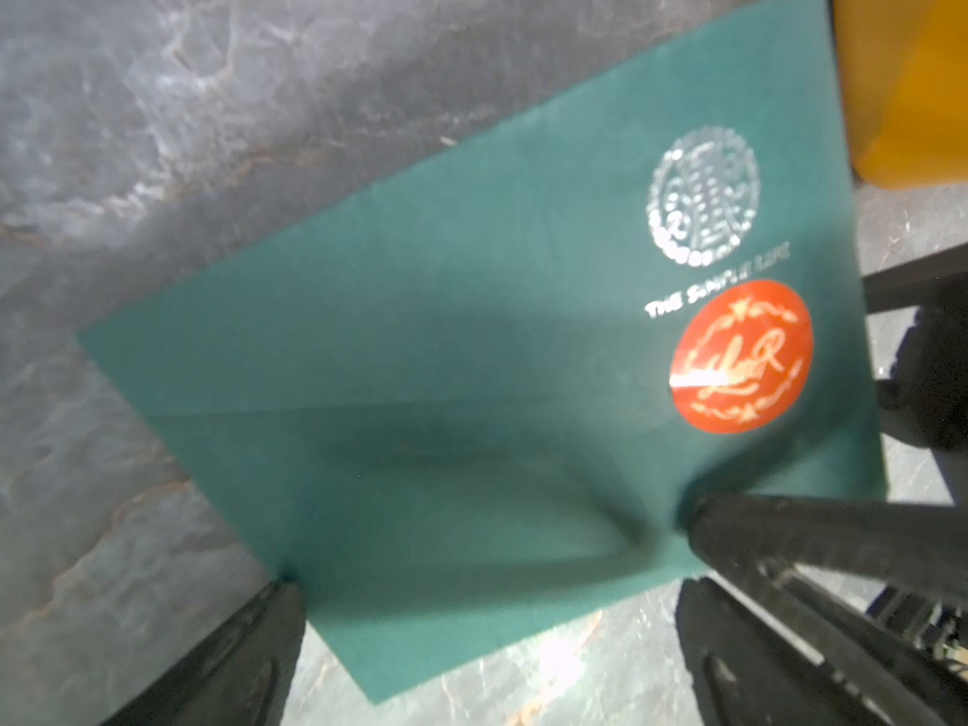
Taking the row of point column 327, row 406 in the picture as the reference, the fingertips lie below it.
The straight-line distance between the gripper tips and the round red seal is 3 inches.
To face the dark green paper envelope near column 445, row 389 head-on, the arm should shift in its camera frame up.
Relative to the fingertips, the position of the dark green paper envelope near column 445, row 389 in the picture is higher.
